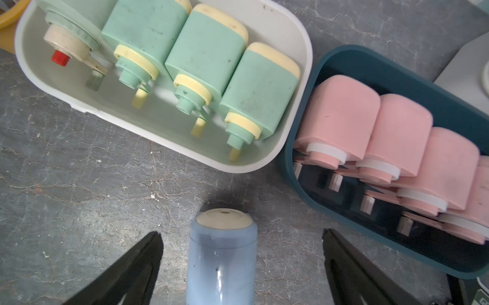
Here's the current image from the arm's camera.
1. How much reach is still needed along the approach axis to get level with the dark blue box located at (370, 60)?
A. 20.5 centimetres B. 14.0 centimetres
B.
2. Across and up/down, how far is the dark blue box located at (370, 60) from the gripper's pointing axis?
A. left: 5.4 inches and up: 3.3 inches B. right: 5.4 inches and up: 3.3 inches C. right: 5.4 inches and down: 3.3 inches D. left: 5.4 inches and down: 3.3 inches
B.
